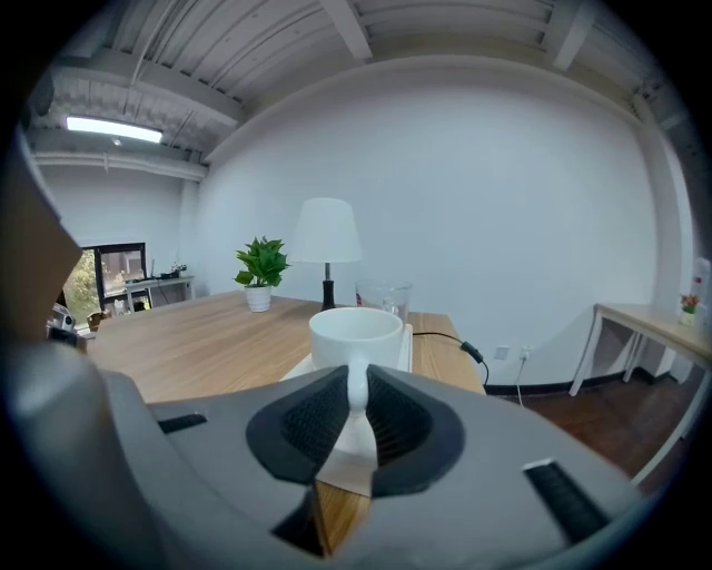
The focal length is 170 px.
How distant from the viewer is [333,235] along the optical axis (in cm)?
39.8

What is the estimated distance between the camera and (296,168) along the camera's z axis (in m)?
1.277

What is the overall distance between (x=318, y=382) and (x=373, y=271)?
3.564 feet

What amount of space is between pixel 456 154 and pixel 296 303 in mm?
1303

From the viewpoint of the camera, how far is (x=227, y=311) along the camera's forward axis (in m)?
0.584

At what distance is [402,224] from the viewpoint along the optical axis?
103.9 centimetres

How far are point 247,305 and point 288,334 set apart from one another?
15.27 inches

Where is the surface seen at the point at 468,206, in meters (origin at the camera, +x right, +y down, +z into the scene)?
(0.684, -0.462, 0.865)

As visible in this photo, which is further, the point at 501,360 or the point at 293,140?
the point at 293,140

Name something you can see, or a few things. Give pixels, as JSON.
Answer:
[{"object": "white cup", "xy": [356, 334]}, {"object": "clear glass", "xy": [386, 298]}]

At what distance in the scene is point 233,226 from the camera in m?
1.709

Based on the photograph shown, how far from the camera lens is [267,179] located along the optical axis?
141.8 cm

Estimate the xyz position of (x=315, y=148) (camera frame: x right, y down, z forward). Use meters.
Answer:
(-0.349, -1.133, 1.186)

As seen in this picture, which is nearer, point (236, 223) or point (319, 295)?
point (319, 295)

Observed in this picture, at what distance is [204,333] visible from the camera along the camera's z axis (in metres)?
0.382

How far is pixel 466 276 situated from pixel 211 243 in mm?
2978

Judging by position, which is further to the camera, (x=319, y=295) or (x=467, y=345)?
(x=319, y=295)

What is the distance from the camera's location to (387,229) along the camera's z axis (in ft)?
3.545
